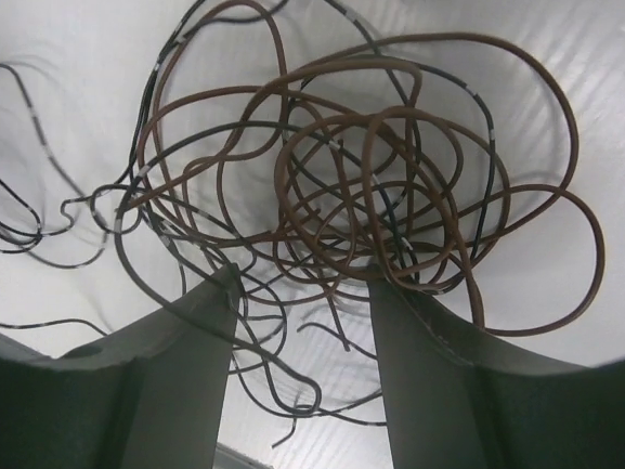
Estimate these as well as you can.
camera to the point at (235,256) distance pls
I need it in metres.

0.168

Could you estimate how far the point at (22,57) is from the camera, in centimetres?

15.8

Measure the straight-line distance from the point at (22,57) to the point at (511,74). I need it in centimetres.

17.2

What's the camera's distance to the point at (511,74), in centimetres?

11.9

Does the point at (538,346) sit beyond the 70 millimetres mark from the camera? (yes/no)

Yes.

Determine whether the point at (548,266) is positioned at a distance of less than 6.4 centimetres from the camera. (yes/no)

No.

